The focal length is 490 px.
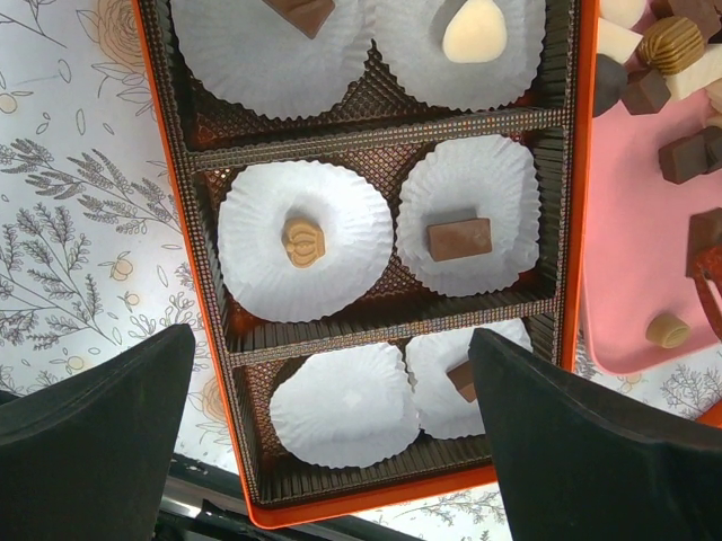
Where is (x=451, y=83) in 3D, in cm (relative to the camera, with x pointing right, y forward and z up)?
(4.7, 25.5, 9.7)

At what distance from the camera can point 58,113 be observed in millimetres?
241

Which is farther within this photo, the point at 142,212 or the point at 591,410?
the point at 142,212

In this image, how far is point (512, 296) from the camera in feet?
0.934

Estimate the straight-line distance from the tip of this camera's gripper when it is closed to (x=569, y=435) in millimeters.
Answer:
76

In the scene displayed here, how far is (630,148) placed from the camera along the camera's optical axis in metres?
0.307

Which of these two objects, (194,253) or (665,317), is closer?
(194,253)

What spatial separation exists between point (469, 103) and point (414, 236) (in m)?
0.078

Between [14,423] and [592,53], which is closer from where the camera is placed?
[14,423]

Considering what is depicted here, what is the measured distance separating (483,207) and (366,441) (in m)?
0.170

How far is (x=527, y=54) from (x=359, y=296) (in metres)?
0.157

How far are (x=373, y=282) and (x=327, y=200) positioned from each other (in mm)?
54

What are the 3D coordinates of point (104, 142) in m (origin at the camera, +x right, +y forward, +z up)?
(-0.136, 0.250, 0.068)

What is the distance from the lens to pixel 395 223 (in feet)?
0.923

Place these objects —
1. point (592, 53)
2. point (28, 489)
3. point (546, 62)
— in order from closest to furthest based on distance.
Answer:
point (28, 489) → point (592, 53) → point (546, 62)

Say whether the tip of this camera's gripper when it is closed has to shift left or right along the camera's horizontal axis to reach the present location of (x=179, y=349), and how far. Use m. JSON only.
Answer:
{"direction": "left", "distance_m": 0.042}

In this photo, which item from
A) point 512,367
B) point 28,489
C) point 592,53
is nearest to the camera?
point 28,489

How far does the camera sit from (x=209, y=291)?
0.238 metres

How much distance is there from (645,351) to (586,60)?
0.230 metres

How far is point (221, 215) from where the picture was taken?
10.02 inches

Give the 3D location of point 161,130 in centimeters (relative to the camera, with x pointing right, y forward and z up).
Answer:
(-8.5, 20.4, 6.0)

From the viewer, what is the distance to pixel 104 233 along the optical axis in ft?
0.867

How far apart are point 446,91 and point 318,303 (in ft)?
0.440

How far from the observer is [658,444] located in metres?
0.066

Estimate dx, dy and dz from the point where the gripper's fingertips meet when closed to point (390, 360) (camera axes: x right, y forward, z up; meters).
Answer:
(0.027, 0.159, -0.036)

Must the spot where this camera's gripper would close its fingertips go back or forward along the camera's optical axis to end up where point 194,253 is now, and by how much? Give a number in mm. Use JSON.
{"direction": "forward", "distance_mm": 79}

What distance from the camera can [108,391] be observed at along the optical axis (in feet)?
0.297
